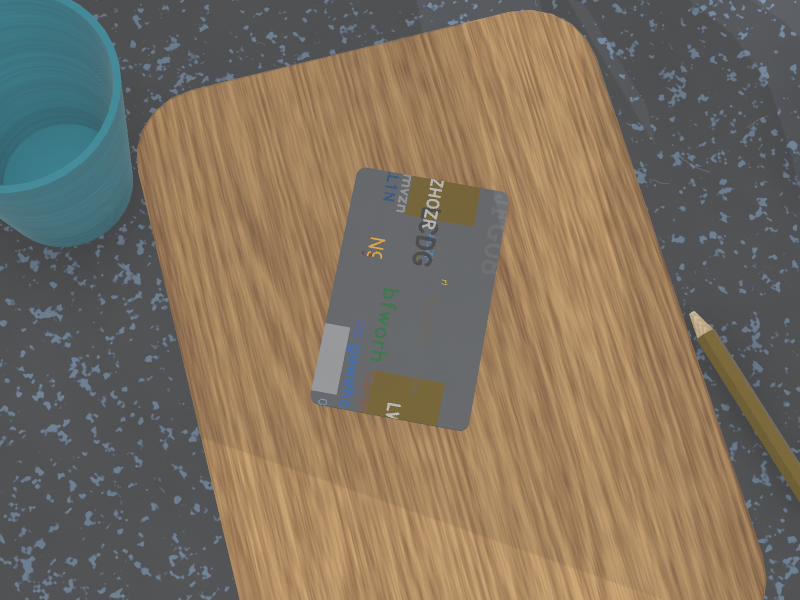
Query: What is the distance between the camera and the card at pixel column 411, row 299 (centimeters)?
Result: About 50.9 cm.
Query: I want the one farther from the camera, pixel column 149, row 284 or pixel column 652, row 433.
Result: Pixel column 149, row 284.
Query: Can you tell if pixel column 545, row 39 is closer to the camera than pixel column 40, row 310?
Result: Yes.
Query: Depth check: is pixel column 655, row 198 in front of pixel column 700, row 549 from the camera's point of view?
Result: No.
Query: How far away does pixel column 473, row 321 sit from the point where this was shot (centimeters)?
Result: About 50.7 cm.
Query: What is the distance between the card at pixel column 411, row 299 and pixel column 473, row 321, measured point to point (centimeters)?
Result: About 2.2 cm.
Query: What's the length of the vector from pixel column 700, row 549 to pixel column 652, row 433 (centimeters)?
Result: About 4.1 cm.
